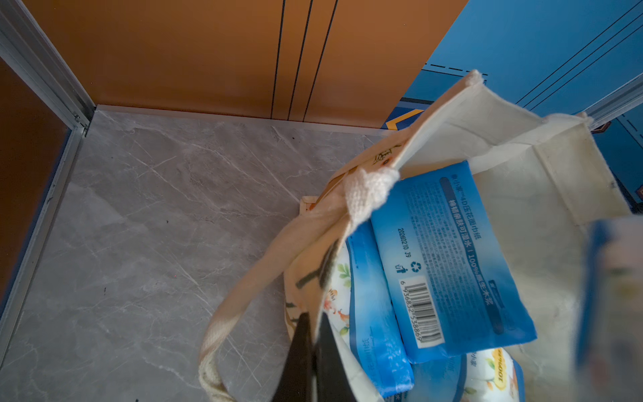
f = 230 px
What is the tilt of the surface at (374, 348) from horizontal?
19 degrees.
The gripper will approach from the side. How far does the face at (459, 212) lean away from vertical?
56 degrees.
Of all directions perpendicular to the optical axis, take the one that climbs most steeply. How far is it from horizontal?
30 degrees.
